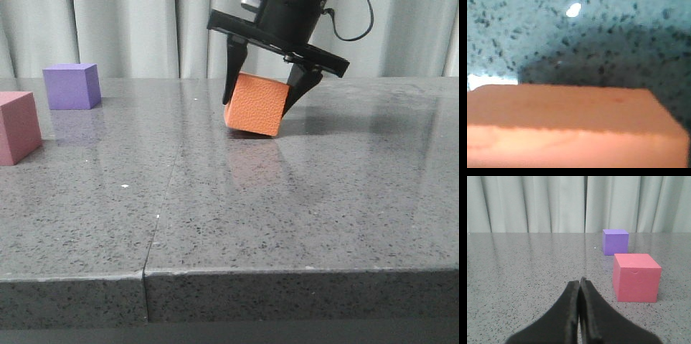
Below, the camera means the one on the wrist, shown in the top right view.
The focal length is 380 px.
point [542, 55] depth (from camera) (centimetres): 14.5
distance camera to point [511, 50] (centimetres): 14.8
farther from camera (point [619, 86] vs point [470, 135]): point [619, 86]
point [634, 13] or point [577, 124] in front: point [577, 124]
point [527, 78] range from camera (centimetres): 14.8
